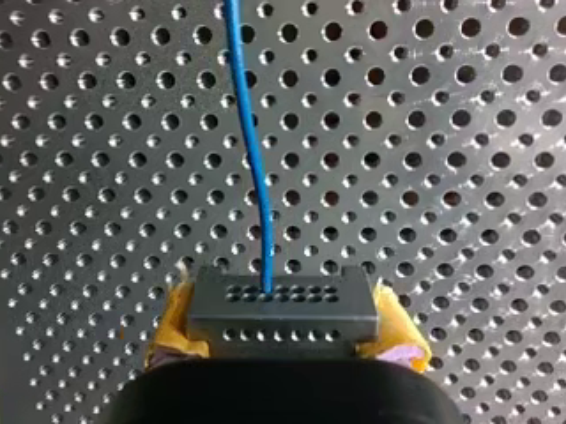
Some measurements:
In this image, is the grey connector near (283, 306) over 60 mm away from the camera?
yes
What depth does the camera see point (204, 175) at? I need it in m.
about 0.28 m
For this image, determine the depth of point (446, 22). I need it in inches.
about 9 in
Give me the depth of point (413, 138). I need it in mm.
about 259 mm
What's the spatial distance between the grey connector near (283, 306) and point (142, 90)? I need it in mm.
about 183 mm
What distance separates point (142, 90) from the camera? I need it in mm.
about 264 mm
